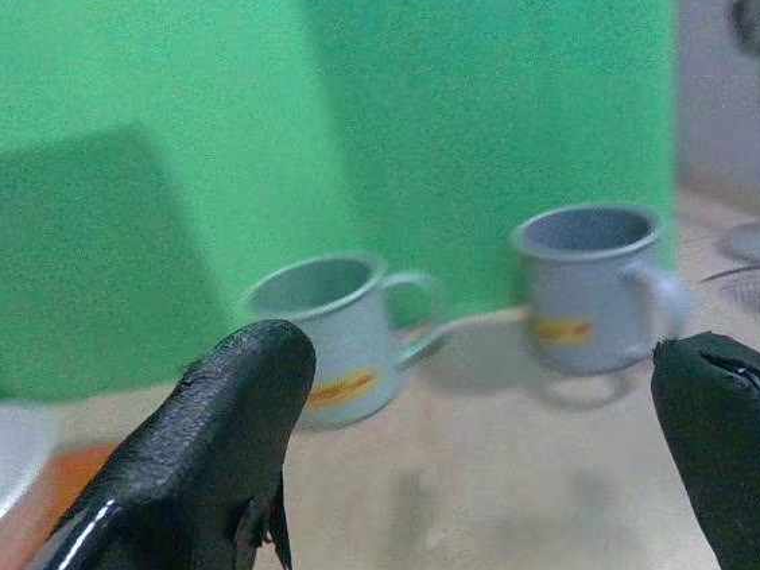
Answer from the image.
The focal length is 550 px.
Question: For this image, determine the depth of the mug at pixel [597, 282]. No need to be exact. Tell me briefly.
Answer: I'd say 12 inches.

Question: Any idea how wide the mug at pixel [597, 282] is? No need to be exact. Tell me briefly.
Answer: The mug at pixel [597, 282]: about 3 inches.

